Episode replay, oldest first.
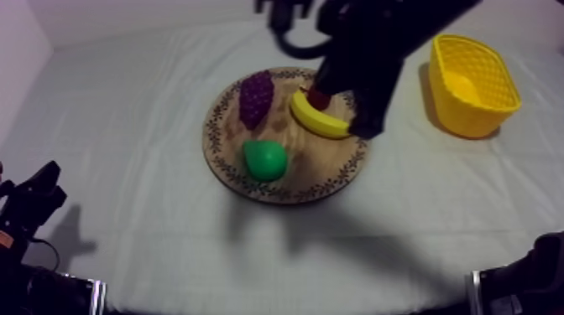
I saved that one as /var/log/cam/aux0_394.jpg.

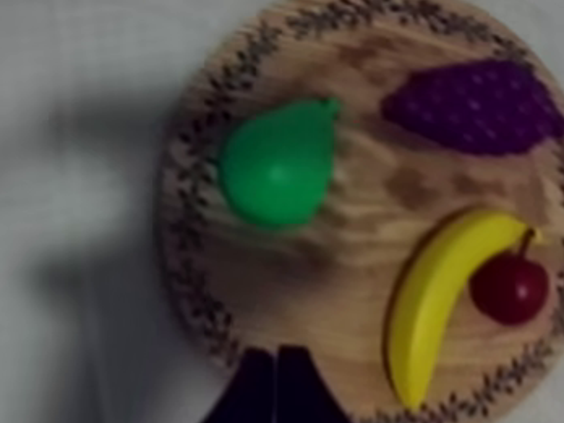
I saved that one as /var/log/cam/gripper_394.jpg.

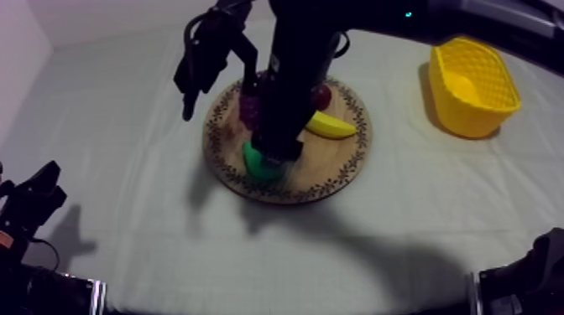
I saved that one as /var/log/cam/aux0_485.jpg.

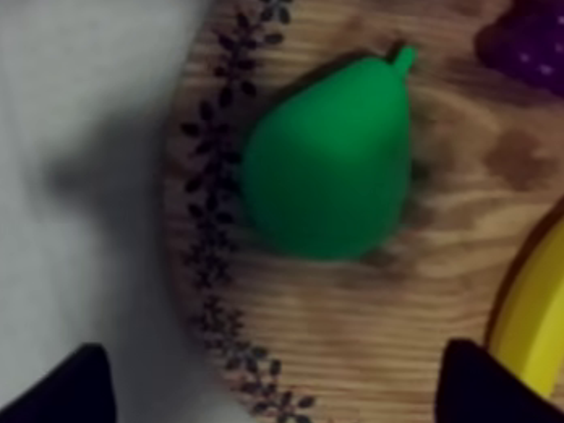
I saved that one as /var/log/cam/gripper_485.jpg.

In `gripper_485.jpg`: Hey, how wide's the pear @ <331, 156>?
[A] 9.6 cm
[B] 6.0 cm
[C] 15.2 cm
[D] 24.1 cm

B

